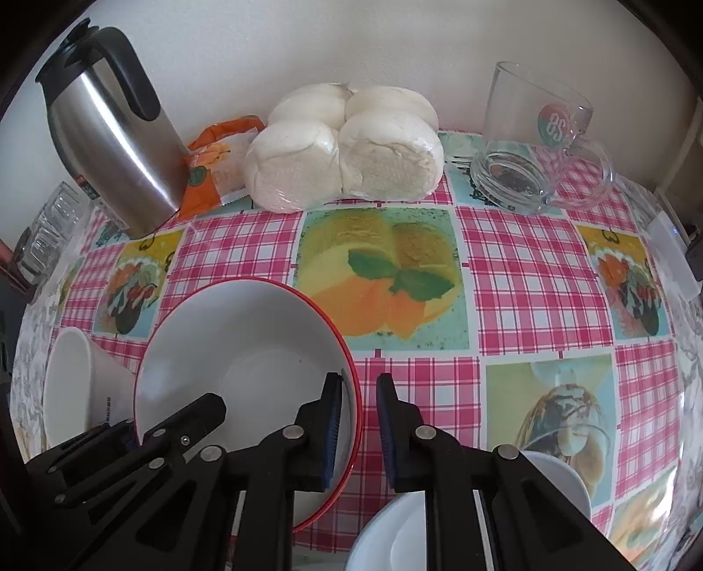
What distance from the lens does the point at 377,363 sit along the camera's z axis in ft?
0.504

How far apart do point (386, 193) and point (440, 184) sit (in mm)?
59

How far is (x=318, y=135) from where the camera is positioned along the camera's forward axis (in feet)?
0.485

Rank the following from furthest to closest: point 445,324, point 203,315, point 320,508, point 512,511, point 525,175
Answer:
point 525,175 > point 445,324 > point 203,315 > point 320,508 > point 512,511

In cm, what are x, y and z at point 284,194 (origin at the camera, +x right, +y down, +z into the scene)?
(-5.4, -8.6, 18.5)

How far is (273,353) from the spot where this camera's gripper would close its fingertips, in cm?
5.8

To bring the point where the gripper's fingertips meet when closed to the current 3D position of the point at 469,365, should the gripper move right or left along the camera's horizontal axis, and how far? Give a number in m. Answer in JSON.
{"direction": "right", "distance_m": 0.065}

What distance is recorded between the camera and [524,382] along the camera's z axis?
5.40 inches

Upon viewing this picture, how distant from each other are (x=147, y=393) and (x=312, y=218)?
6.57 inches

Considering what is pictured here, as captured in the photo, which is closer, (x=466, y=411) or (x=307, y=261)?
(x=466, y=411)

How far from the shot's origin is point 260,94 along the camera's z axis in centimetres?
24.2

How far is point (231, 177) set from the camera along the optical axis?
20.1cm

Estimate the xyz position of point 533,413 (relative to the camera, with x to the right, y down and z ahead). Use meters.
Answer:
(0.108, 0.064, 0.129)

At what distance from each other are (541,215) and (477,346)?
0.146 meters

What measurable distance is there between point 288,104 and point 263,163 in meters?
0.070

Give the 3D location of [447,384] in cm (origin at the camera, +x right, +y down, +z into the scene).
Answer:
(5.2, 4.3, 14.4)

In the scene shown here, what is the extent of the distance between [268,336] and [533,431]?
16.8 centimetres

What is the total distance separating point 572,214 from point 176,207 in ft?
1.358

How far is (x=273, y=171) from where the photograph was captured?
0.533 ft

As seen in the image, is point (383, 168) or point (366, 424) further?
point (383, 168)

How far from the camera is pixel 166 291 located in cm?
19.3

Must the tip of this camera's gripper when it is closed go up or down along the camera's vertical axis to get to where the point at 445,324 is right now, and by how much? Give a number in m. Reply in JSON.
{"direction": "up", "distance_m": 0.027}

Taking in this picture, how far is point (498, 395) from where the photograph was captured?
137mm

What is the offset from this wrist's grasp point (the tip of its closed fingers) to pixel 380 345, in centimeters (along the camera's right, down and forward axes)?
(1.3, -1.5, 2.8)

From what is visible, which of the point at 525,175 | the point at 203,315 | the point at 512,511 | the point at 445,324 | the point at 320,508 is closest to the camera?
the point at 512,511

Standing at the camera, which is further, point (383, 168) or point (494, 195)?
point (494, 195)

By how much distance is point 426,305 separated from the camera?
0.536 ft
